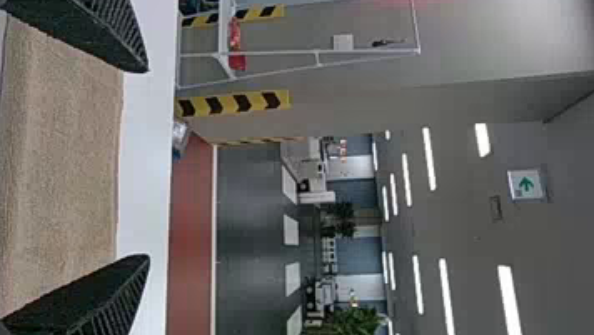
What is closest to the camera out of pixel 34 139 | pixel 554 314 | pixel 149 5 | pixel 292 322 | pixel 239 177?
pixel 34 139

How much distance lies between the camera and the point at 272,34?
236.6 centimetres

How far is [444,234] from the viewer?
5.841 metres

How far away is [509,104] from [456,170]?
9.112ft

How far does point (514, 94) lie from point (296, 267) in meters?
6.021

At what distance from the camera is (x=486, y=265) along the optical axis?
4196 millimetres

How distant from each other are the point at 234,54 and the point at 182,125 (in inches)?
22.48

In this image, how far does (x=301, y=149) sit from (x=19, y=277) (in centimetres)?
704.3

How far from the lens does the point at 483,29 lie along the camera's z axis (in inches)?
85.31

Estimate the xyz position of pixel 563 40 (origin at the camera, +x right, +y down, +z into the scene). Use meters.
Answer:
(1.540, -0.735, 2.087)

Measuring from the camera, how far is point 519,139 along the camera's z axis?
126.66 inches

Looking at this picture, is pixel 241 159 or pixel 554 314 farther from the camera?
pixel 241 159

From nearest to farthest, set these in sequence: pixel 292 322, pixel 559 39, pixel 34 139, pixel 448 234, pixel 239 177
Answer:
pixel 34 139, pixel 559 39, pixel 239 177, pixel 448 234, pixel 292 322

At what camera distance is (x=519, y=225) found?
10.971 feet

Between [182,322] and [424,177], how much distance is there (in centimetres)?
565.5

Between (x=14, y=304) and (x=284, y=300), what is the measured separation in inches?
242.05

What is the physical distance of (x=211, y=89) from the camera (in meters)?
2.321

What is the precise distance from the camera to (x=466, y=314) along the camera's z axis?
16.304 feet

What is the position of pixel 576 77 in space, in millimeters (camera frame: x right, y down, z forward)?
(1609, -520, 2081)

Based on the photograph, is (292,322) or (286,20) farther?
(292,322)

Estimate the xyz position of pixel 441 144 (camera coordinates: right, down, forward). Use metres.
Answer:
(2.267, -0.369, 5.712)

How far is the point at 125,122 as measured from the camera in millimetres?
483

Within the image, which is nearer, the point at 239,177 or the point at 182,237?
the point at 182,237
